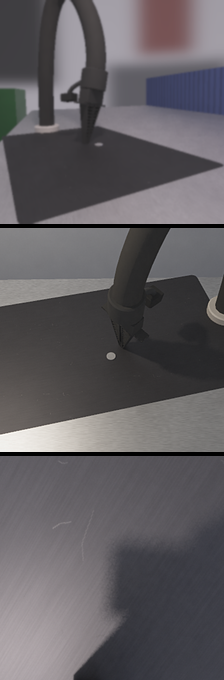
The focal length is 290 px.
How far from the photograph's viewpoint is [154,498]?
10.9 centimetres

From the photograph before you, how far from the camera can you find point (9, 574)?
11.5 cm

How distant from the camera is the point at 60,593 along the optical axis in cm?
11.5

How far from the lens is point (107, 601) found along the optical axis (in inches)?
4.49

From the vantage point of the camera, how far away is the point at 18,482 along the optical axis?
111 millimetres

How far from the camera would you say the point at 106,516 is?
0.363 ft

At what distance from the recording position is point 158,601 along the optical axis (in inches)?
4.46
